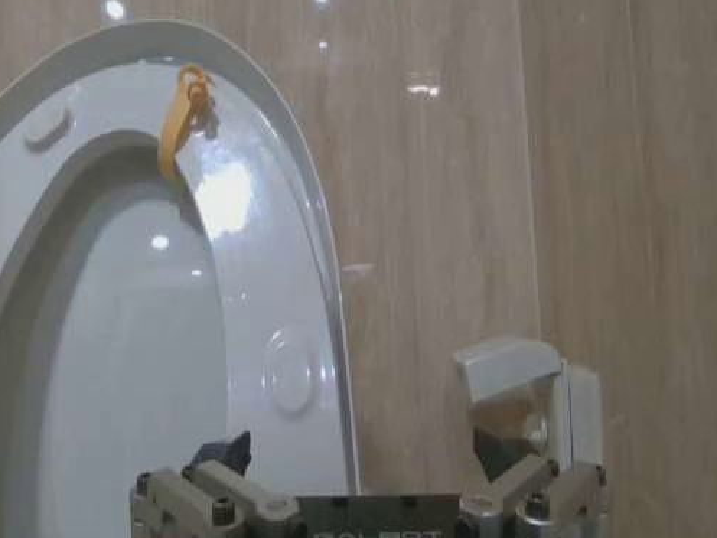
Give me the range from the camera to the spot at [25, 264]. The depth is 38.8 cm.
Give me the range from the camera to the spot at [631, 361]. The depth is 44.1 cm.
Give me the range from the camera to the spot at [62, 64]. The depth is 45.5 cm.
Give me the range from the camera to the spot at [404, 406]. The depth is 60.6 cm.
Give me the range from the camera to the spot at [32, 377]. The depth is 38.4 cm.
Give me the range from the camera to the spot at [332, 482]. The depth is 28.9 cm.
